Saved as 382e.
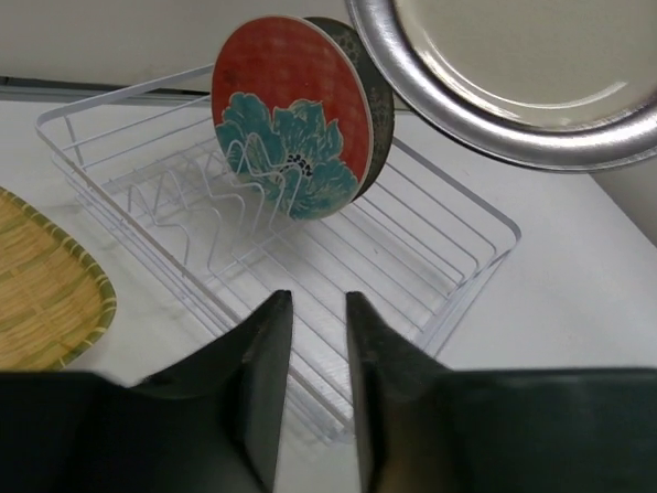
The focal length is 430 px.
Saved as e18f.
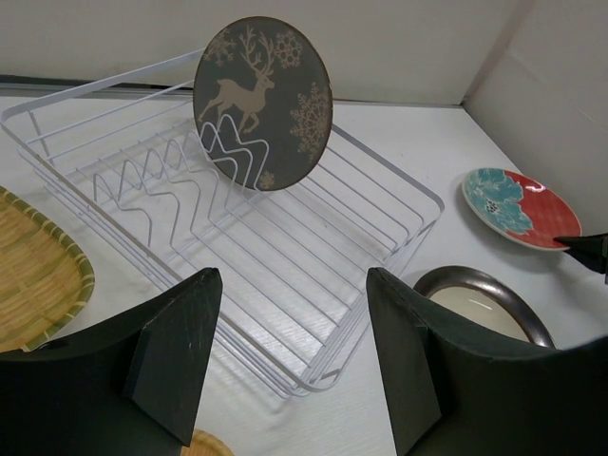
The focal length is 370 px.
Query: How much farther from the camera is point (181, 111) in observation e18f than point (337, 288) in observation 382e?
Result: 0.119 meters
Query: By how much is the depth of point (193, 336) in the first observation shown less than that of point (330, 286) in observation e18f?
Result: 0.069 meters
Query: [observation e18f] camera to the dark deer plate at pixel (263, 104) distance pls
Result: 0.468 meters
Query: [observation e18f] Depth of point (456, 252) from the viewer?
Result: 0.590 meters
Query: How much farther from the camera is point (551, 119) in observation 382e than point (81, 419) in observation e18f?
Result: 0.168 meters
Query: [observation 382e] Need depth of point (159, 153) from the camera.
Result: 0.561 meters
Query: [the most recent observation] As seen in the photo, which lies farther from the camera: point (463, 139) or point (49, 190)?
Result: point (463, 139)
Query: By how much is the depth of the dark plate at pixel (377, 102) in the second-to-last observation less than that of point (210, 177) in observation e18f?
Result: 0.131 meters
